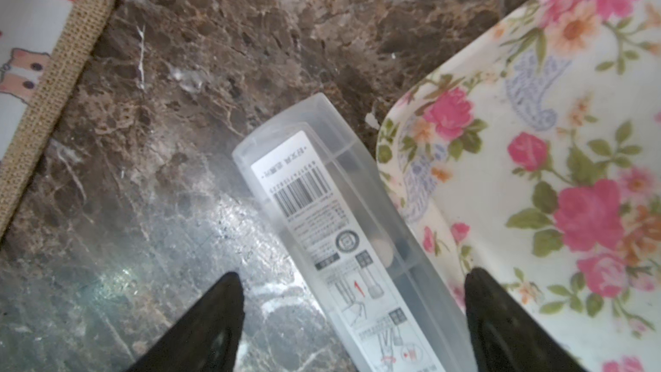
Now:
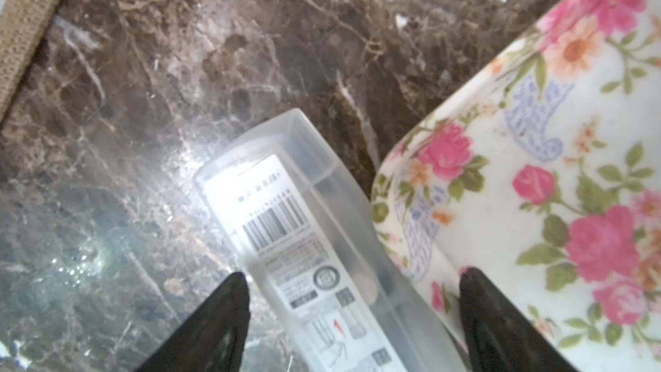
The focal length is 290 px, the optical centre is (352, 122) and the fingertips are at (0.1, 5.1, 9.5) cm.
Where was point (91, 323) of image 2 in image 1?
out of view
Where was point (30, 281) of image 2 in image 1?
[32, 339]
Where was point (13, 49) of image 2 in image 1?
[20, 166]
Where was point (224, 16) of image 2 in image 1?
[170, 139]
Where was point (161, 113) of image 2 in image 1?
[127, 211]
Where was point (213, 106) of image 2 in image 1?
[164, 206]
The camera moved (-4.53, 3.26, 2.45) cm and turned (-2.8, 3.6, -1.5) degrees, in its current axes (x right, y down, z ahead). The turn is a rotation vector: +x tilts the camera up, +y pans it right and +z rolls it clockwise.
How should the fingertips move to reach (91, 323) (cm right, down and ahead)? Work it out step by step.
Same point in image 1: out of view, so can't triangulate
Depth ≈ 12.6 cm
Right of the camera ≈ -11.4 cm
Down from the camera ≈ 8.2 cm
Offset = (right, down, depth) − fingertips = (-11.4, 8.2, 12.6) − (0.1, 5.1, 9.5) = (-11.5, 3.1, 3.1) cm
Would closing now pinch that exact spot? no
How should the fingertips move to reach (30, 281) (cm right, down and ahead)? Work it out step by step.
Same point in image 1: (32, 339)
Lens distortion: small, but non-square pixels can throw off triangulation
Depth ≈ 12.5 cm
Right of the camera ≈ -14.0 cm
Down from the camera ≈ 6.4 cm
Offset = (right, down, depth) − fingertips = (-14.0, 6.4, 12.5) − (0.1, 5.1, 9.5) = (-14.1, 1.3, 3.0) cm
Would closing now pinch that exact spot? no
